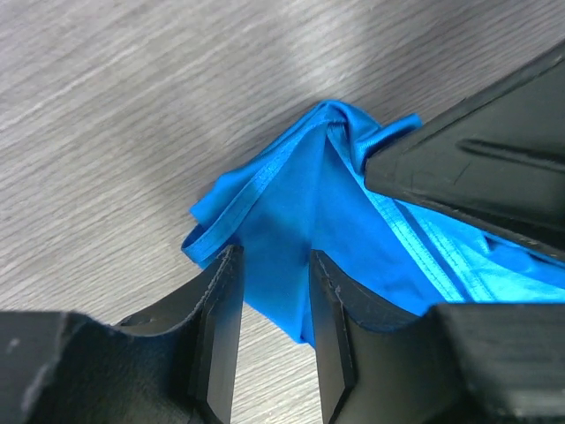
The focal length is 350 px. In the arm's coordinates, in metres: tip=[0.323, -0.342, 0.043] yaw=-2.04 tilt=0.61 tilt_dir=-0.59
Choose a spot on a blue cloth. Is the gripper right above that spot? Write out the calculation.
Blue cloth: at (298, 199)
Spot straight below the gripper: (273, 244)
Error right in the picture ≈ 0.012 m
Error up in the picture ≈ 0.022 m
Picture right, in the arm's axes = (cos(yaw), sin(yaw)) = (cos(-2.04), sin(-2.04)) = (-0.452, -0.892)
Picture up, in the arm's axes = (-sin(yaw), cos(yaw)) = (0.892, -0.452)
Move = error right · picture right + error up · picture up = 0.012 · (-0.452, -0.892) + 0.022 · (0.892, -0.452) = (0.014, -0.021) m
New position = tip + move = (0.323, -0.342) + (0.014, -0.021) = (0.337, -0.363) m
Distance to move = √(0.014² + (-0.021)²) = 0.025 m
Lined up (within 0.02 m)? 0.025 ≥ 0.02, so no
